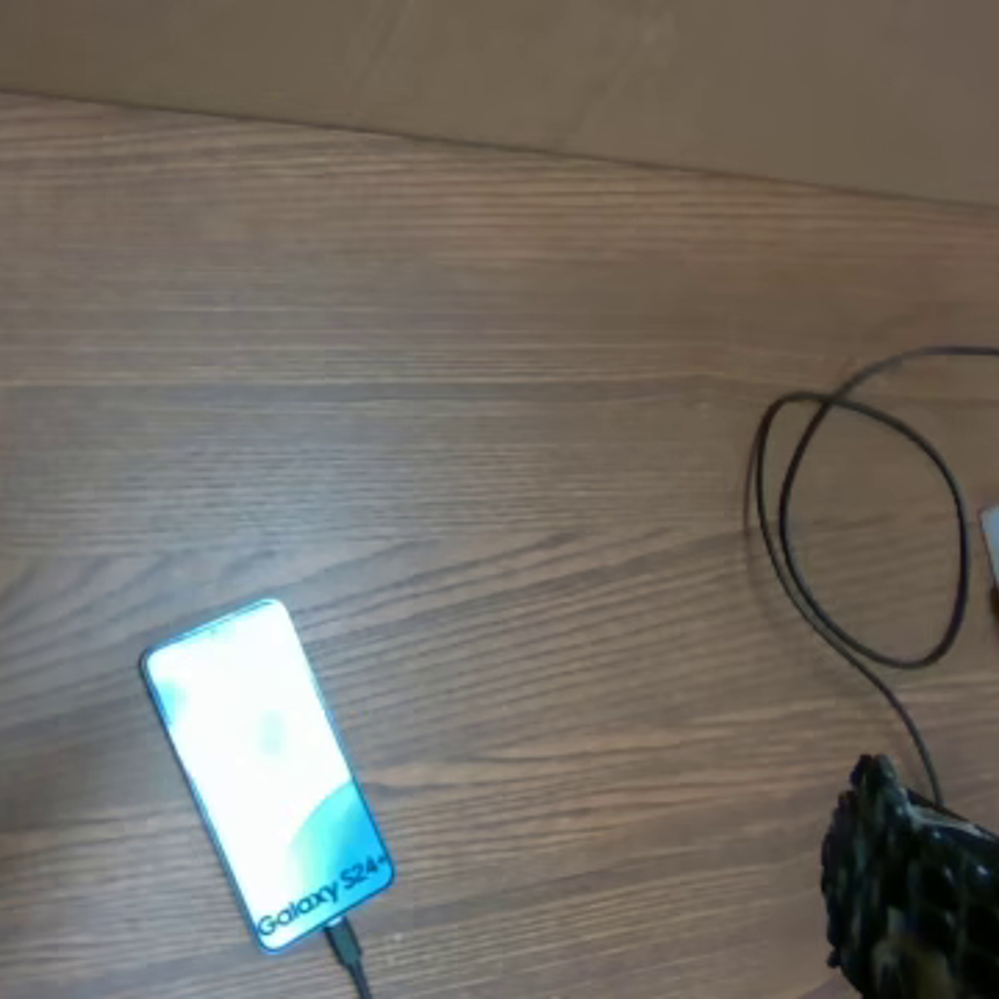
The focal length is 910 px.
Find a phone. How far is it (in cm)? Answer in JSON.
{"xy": [231, 678], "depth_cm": 45.0}
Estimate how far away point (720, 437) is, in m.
0.60
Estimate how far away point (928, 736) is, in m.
0.61
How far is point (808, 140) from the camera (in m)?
0.63
